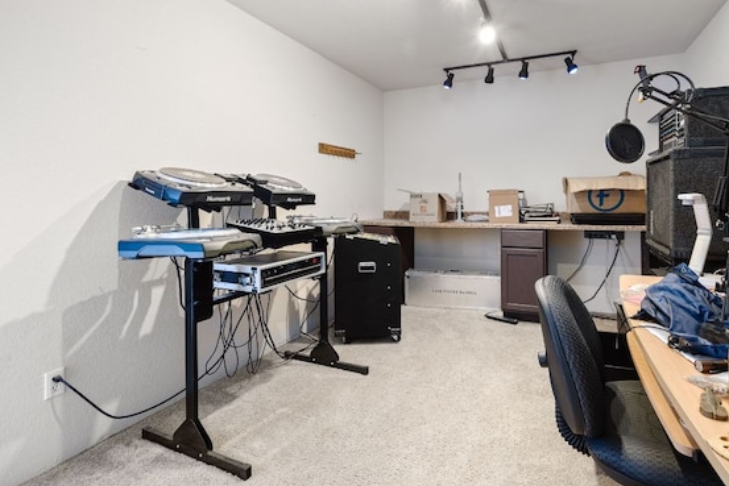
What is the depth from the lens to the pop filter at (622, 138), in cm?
197.9
